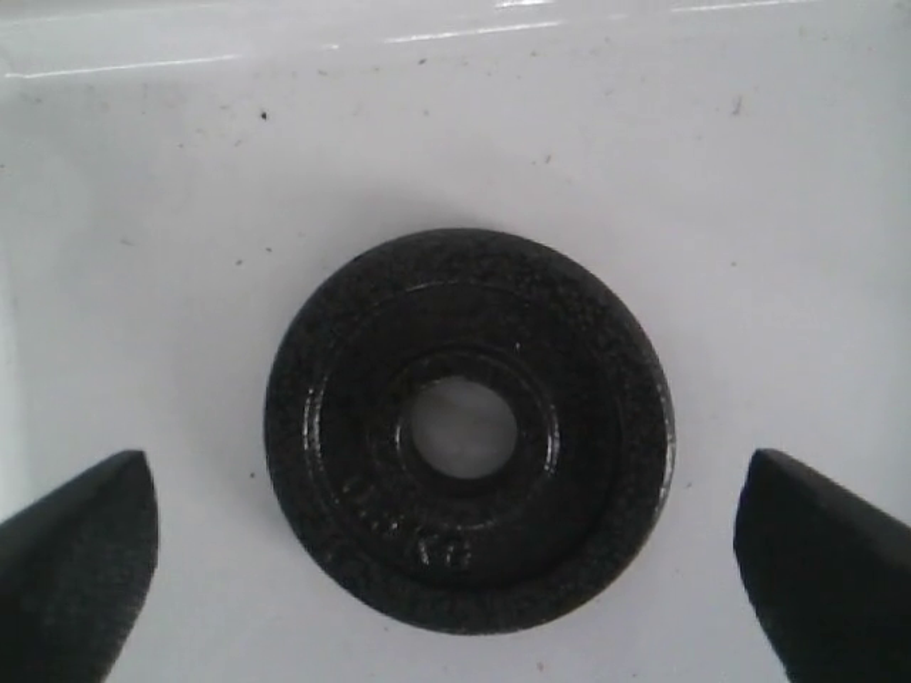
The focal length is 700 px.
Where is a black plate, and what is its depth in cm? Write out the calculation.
Position in the image: (469, 429)
Opposite edges: (265, 431), (671, 431)
Size in the image = 671 - 265 = 406 px
Real size: about 9.2 cm
Depth = focal length * real size / size in the image = 700 * 9.2 / 406 = 15.9 cm
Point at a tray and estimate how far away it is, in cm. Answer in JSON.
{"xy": [712, 143], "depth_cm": 15.8}
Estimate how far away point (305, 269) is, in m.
0.173
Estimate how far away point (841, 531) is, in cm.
9.4
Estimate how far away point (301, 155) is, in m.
0.170
